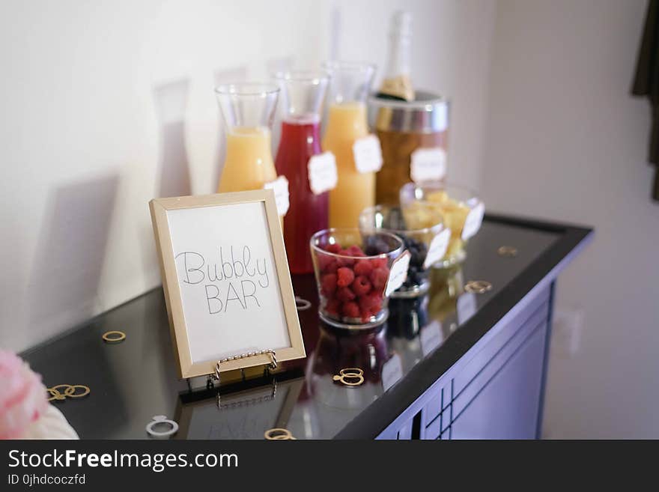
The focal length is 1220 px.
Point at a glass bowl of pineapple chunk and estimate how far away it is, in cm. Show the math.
Pixel: (451, 210)
Edges: (407, 183), (469, 238)
Size in pixels = sqrt((469 - 407)^2 + (238 - 183)^2) = 83 px
Actual size: about 11.4 cm
Distance = focal length * actual size / size in pixels = 1220 * 11.4 / 83 = 167.6 cm
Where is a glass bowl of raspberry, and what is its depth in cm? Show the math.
Pixel: (353, 275)
Edges: (350, 327), (356, 228)
Size in pixels = sqrt((356 - 350)^2 + (327 - 228)^2) = 99 px
Actual size: about 11.7 cm
Distance = focal length * actual size / size in pixels = 1220 * 11.7 / 99 = 144.2 cm
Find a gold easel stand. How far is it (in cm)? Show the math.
Pixel: (243, 356)
Edges: (213, 378), (274, 351)
Size in pixels = sqrt((274 - 213)^2 + (378 - 351)^2) = 67 px
Actual size: about 7.3 cm
Distance = focal length * actual size / size in pixels = 1220 * 7.3 / 67 = 132.9 cm
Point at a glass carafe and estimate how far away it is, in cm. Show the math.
Pixel: (299, 163)
Edges: (302, 72), (302, 272)
Size in pixels = 272 - 72 = 200 px
Actual size: about 25.8 cm
Distance = focal length * actual size / size in pixels = 1220 * 25.8 / 200 = 157.4 cm
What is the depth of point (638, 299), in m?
2.246
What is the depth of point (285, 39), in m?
1.679
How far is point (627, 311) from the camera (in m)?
2.266
